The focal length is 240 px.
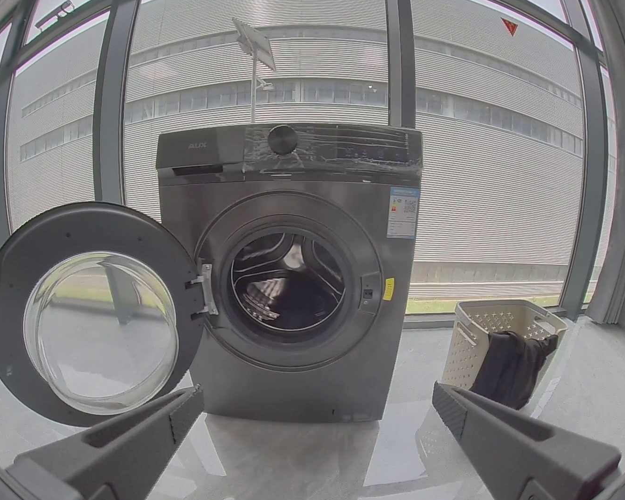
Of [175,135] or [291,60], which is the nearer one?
[175,135]

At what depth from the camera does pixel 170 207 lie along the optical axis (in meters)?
0.504

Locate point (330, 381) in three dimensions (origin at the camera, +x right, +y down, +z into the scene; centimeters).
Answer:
(5.0, 35.6, 60.7)

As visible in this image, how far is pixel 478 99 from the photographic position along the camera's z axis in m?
0.978

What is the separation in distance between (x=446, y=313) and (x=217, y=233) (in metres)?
1.325

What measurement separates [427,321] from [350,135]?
1.129m

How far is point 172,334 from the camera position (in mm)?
388

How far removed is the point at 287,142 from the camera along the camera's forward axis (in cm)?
46.1

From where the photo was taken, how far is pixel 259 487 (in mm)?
447

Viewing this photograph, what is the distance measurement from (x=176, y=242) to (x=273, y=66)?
994 mm

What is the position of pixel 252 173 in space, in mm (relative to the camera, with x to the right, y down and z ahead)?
(-122, -159, 484)

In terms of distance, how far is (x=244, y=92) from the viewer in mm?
1029

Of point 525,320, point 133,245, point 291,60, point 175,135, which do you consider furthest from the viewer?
point 291,60

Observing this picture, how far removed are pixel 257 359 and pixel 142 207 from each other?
1.081 meters

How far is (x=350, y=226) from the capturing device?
1.693 feet

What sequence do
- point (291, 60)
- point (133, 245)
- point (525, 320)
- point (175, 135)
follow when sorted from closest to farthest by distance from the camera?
point (133, 245)
point (175, 135)
point (525, 320)
point (291, 60)

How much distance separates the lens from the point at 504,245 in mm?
1186

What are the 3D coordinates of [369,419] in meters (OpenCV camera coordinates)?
(0.179, 0.529, 0.651)

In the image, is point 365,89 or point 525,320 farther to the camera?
point 365,89

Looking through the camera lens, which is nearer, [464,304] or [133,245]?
[133,245]

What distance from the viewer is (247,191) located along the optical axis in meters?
0.496

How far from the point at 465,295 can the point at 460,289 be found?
0.063 m

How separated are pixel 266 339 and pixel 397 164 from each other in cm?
51.2
